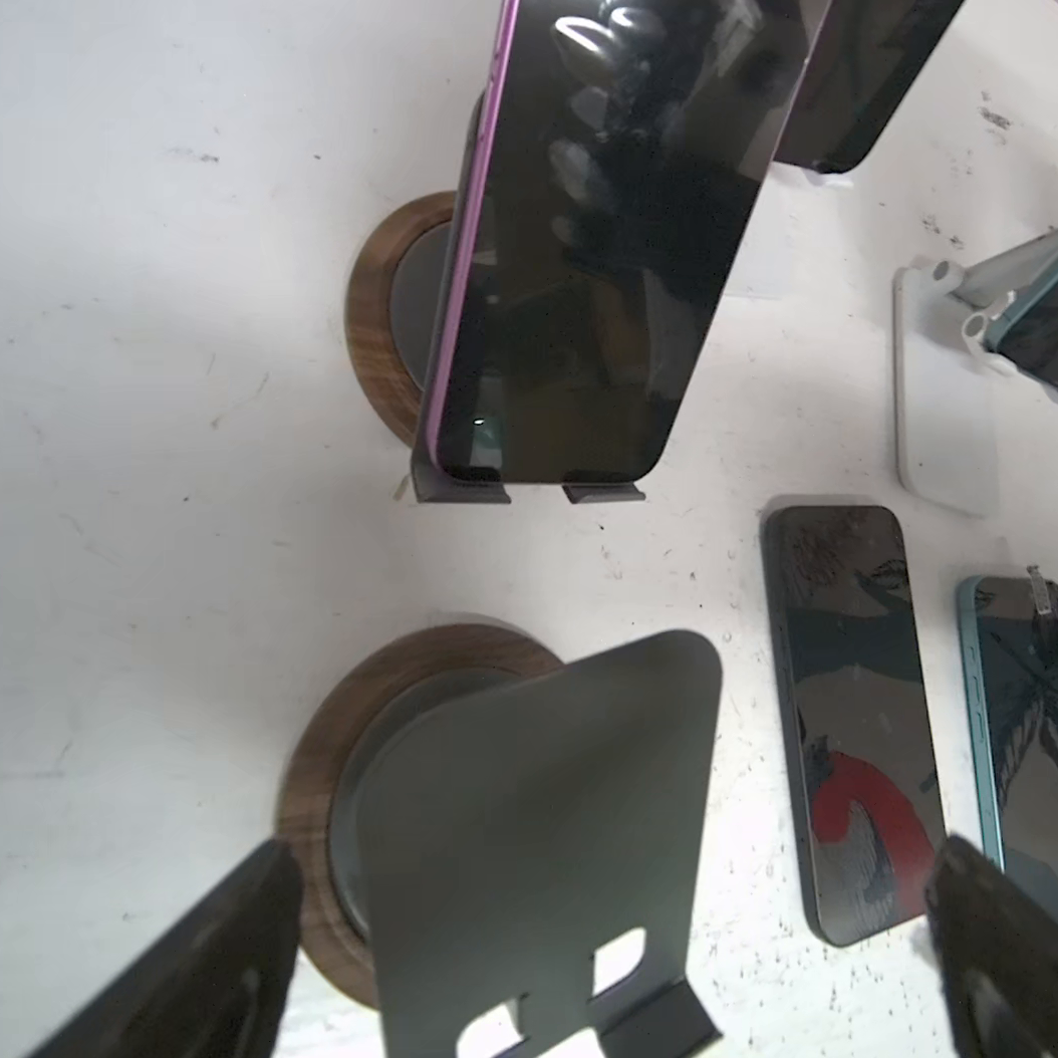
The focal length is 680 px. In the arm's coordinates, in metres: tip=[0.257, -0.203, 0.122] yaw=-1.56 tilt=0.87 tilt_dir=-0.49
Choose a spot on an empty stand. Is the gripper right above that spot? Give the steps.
Empty stand: pixel (535, 831)
Spot straight below the gripper: (540, 832)
Offset right in the picture ≈ 0.000 m
Offset up in the picture ≈ 0.000 m
Picture right, in the arm's axes = (cos(yaw), sin(yaw)) = (cos(-1.56), sin(-1.56)) = (0.011, -1.000)
Picture up, in the arm's axes = (-sin(yaw), cos(yaw)) = (1.000, 0.011)
Move = offset right × picture right + offset up × picture up = 0.000 × (0.011, -1.000) + 0.000 × (1.000, 0.011) = (0.000, 0.000) m
New position = tip + move = (0.257, -0.203) + (0.000, 0.000) = (0.257, -0.203) m
Distance to move = √(0.000² + 0.000²) = 0.000 m
Lined up (within 0.02 m)? 0.000 < 0.02, so yes
